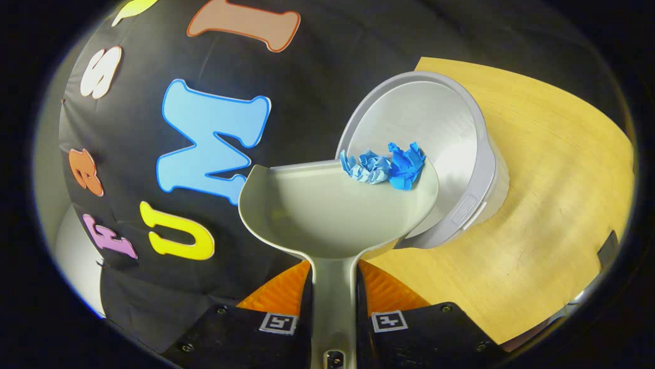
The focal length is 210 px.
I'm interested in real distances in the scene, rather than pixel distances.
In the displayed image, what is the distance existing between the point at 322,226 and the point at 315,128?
35.4cm

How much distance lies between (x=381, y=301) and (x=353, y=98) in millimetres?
491

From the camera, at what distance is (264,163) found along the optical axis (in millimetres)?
471

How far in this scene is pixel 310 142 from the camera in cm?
49.3

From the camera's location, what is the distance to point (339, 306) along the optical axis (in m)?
0.094

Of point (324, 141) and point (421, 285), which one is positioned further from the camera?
point (324, 141)

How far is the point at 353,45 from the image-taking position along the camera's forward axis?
0.386 m

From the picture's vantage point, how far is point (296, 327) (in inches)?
2.43

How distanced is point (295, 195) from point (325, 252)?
0.077 m

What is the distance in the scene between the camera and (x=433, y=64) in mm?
458

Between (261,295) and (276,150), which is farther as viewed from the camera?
(276,150)

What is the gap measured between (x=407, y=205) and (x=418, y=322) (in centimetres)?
13.3

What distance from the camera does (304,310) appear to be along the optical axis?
0.080 meters

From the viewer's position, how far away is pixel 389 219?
0.573 ft

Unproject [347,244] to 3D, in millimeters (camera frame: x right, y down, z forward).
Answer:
(17, 56, 167)

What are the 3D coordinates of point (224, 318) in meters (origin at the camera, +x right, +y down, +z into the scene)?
(-0.043, 0.062, 0.060)

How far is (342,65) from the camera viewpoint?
41.2cm

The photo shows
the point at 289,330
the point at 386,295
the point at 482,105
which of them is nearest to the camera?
the point at 289,330

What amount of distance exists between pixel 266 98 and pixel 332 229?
360 millimetres

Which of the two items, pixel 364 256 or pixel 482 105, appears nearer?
pixel 364 256

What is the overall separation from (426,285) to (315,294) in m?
0.373

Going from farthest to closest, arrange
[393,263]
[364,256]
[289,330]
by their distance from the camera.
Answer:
[393,263] → [364,256] → [289,330]

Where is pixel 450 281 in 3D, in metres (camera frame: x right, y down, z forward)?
(0.242, 0.211, 0.311)
